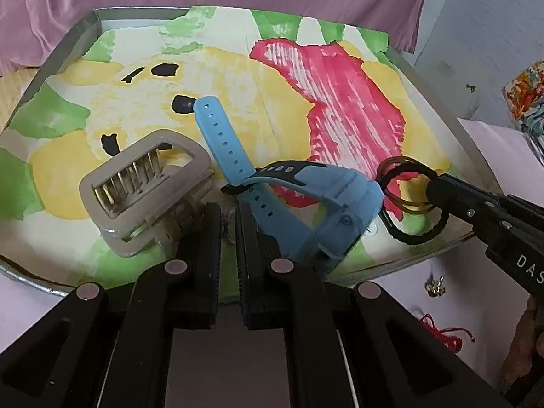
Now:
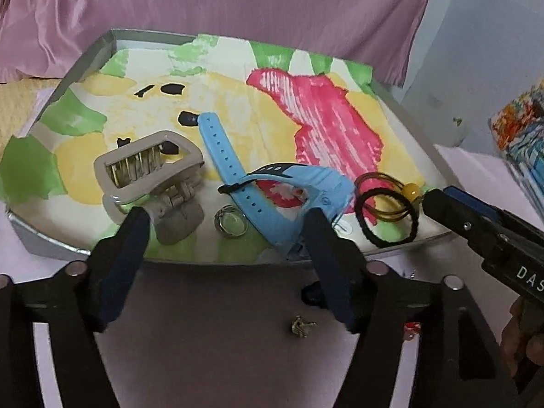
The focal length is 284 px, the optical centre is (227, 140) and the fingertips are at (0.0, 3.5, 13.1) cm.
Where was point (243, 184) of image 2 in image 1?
[251, 185]
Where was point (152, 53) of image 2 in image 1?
[142, 31]
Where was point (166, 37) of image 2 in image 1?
[156, 13]
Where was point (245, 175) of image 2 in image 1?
[253, 172]
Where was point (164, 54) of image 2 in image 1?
[155, 31]
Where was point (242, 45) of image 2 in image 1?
[243, 15]
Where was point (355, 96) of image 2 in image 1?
[371, 66]
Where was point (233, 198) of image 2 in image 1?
[239, 200]
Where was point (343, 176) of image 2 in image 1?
[367, 171]
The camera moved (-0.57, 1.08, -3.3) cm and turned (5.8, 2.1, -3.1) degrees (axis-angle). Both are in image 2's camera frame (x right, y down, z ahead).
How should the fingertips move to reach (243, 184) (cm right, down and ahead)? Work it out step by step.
In image 1: (251, 185)
Lens distortion: small
Corrected for the turn = (251, 185) rotated by (-5.8, -2.1, 3.1) degrees = (238, 216)
Disparity in y = 216 − 184 = 32 px
Pixels from centre = 216 − 140 = 76 px
Depth = (focal length × move down − pixels from centre × move ahead) ÷ disparity = (284 × 1.08 − 76 × (-3.3)) ÷ 32 = (306.72 − (-250.8)) ÷ 32 = 557.52 ÷ 32 = 17.4 cm
Right of the camera = (x − centre x) × depth ÷ focal length = (243 − 227) × 17.4 ÷ 284 = 1.0 cm
Down from the camera = (y − centre y) × depth ÷ focal length = (184 − 140) × 17.4 ÷ 284 = 2.7 cm
From the fingertips = (right, down, depth) − fingertips = (1.0, 2.7, 17.4) − (0.0, 3.5, 13.1) = (1.0, -0.8, 4.3) cm
Between the fingers? no
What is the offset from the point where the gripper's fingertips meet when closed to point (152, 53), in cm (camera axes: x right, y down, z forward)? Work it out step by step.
In image 1: (142, 31)
Lens distortion: too large to triangulate
Estimated depth ≈ 29.4 cm
Right of the camera ≈ -8.2 cm
Down from the camera ≈ -9.6 cm
From the fingertips = (right, down, depth) − fingertips = (-8.2, -9.6, 29.4) − (0.0, 3.5, 13.1) = (-8.2, -13.1, 16.3) cm
Between the fingers? no
